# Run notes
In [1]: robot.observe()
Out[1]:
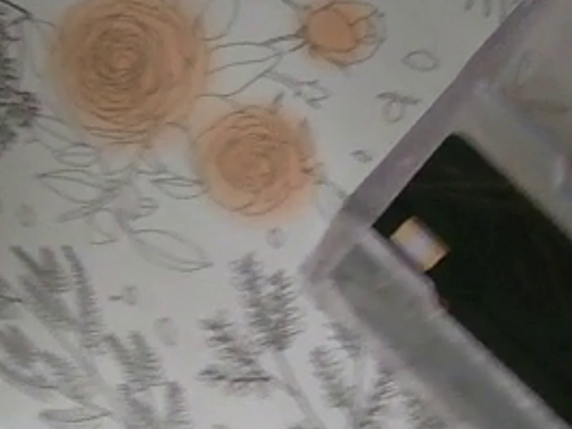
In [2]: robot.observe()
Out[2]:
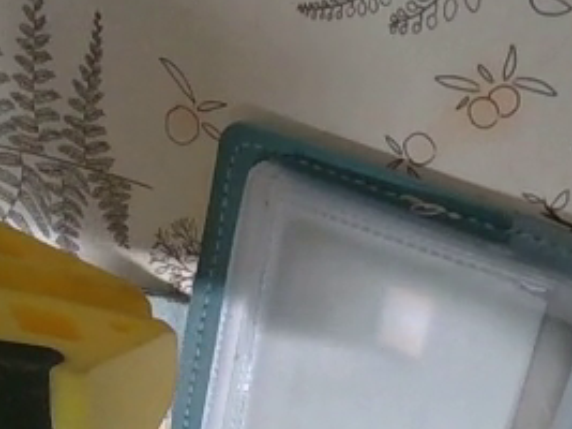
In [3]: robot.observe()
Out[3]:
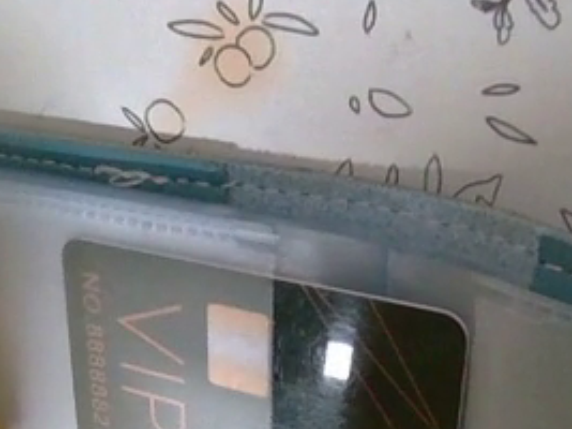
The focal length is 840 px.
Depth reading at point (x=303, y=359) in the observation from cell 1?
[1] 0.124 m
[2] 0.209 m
2

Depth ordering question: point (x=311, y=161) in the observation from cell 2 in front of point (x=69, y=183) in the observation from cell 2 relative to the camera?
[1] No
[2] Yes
2

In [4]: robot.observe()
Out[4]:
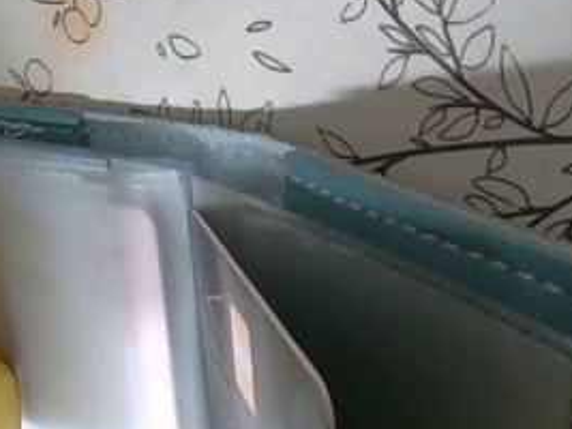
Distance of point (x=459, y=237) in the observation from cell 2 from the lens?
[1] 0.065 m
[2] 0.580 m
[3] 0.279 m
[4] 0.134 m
4

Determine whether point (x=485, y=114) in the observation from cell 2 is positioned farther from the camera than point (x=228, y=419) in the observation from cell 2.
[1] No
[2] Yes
1

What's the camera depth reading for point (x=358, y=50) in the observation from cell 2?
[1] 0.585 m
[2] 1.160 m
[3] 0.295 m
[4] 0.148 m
4

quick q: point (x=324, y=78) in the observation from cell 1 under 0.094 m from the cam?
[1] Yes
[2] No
2

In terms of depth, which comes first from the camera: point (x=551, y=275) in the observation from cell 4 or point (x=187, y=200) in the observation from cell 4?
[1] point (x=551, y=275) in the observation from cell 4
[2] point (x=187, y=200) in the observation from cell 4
1

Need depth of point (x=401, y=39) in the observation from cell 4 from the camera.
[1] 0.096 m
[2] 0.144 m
1

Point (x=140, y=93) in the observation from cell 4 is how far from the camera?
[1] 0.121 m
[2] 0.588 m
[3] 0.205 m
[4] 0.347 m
1

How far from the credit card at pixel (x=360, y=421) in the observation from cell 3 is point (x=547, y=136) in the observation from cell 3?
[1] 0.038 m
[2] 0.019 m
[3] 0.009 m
1

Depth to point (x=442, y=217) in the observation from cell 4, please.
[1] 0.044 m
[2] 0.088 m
2

